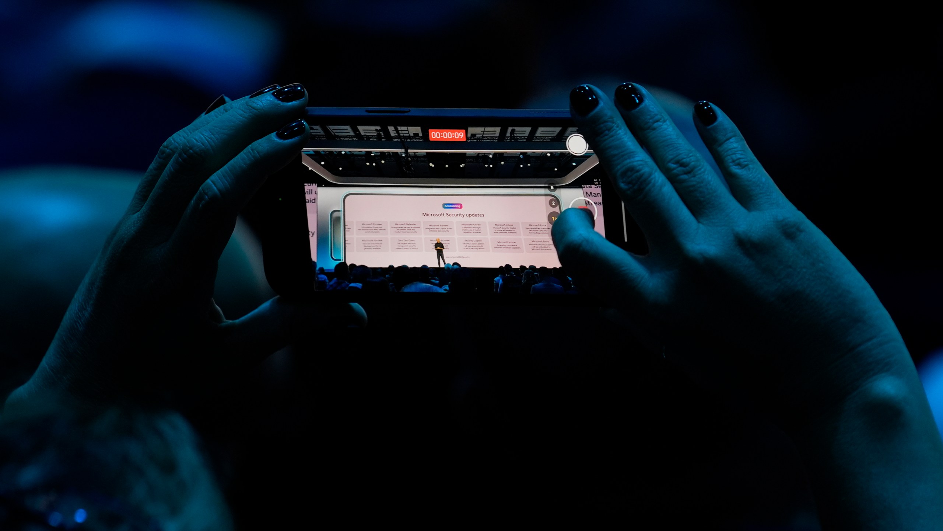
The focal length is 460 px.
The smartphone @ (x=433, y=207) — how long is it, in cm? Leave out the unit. 14.8
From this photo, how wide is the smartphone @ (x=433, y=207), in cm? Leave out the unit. 7.7
